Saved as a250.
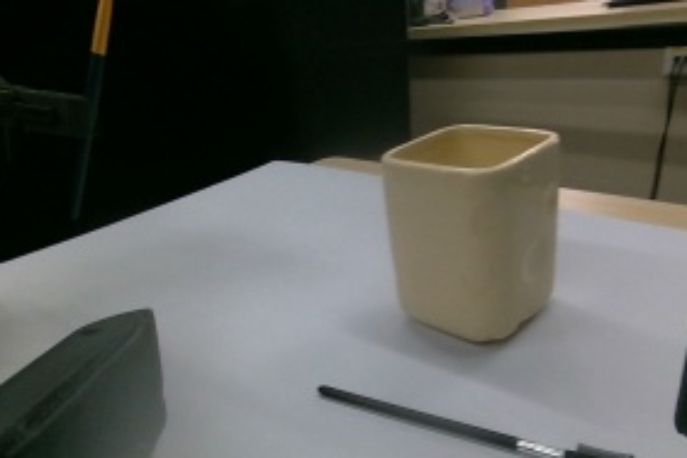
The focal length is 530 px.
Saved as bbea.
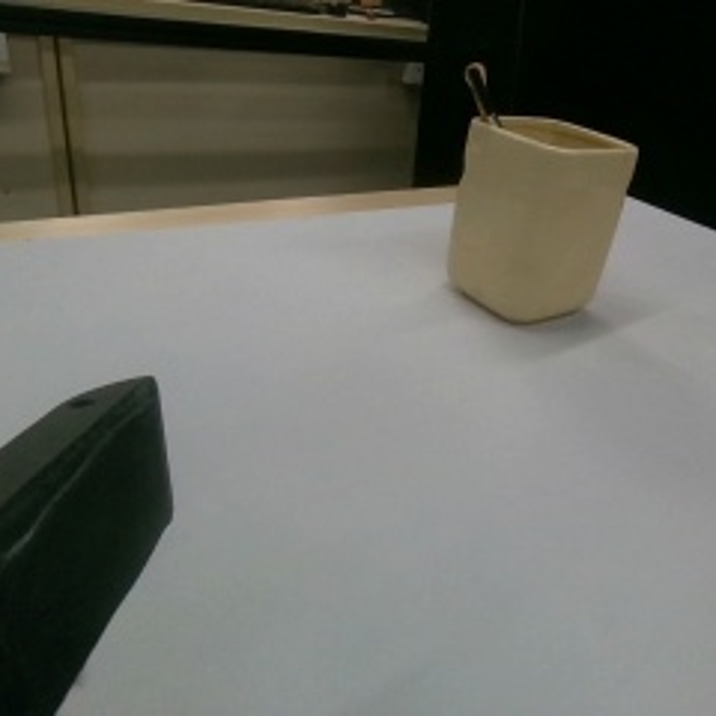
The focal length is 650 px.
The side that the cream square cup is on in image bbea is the right.
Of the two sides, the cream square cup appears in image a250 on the right.
